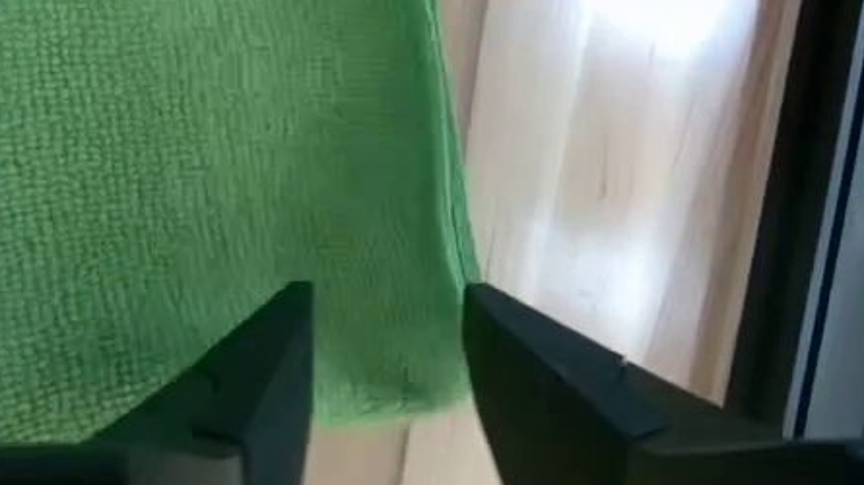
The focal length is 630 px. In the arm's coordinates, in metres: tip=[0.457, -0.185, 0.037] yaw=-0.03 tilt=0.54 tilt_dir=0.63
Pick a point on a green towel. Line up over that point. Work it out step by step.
Green towel: at (90, 113)
Where the gripper would land: (314, 279)
Gap right in the picture ≈ -0.048 m
Gap up in the picture ≈ 0.036 m
Picture right, in the arm's axes = (cos(yaw), sin(yaw)) = (cos(-0.03), sin(-0.03)) = (1.000, -0.030)
Picture up, in the arm's axes = (-sin(yaw), cos(yaw)) = (0.030, 1.000)
Move = gap right × picture right + gap up × picture up = -0.048 × (1.000, -0.030) + 0.036 × (0.030, 1.000) = (-0.047, 0.037) m
Goal = tip + move = (0.457, -0.185) + (-0.047, 0.037) = (0.410, -0.148) m
Distance to move = √((-0.047)² + 0.037²) = 0.060 m
Lined up already (within 0.02 m)? 0.060 ≥ 0.02, so no
